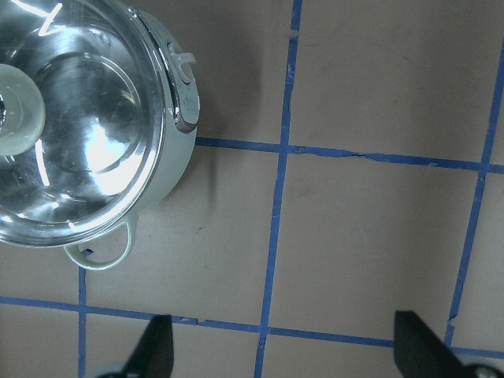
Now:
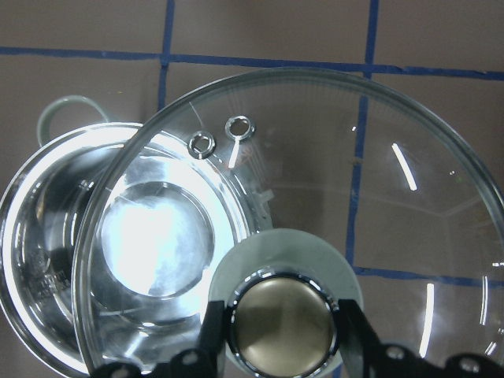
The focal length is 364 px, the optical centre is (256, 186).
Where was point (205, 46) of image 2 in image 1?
out of view
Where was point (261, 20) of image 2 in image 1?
out of view
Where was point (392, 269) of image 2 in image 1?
[325, 147]
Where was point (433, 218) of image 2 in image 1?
[367, 93]
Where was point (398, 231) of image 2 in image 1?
[332, 108]
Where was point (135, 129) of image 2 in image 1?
out of view
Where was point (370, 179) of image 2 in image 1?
[305, 52]
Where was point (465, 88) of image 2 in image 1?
out of view
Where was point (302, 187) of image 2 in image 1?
[236, 61]
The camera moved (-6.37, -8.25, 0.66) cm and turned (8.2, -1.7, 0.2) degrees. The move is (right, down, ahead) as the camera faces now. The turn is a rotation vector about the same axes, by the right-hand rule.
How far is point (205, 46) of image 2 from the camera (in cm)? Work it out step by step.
Same point in image 1: out of view, so can't triangulate
Depth ≈ 43.7 cm
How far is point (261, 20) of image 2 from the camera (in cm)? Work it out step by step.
Same point in image 1: out of view, so can't triangulate
Depth ≈ 43.0 cm
